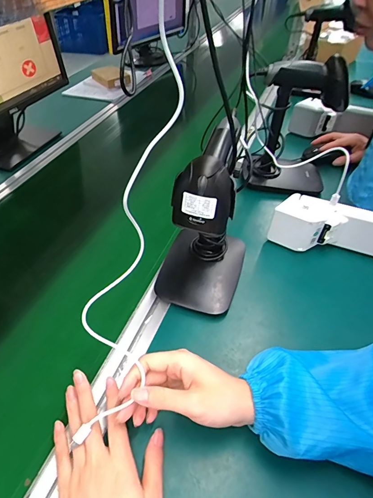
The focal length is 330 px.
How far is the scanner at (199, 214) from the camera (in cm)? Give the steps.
Endpoints: (227, 119), (191, 310)
Real size ≈ 27.2 cm
Size in the image = √((227 - 191)² + (310 - 119)²) = 194 px
Depth = focal length × real size / size in the image = 330 × 27.2 / 194 = 46.3 cm
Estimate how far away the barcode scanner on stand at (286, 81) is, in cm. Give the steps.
Endpoints: (307, 60), (292, 194)
Real size ≈ 26.2 cm
Size in the image = √((307 - 292)² + (194 - 60)²) = 135 px
Depth = focal length × real size / size in the image = 330 × 26.2 / 135 = 64.0 cm
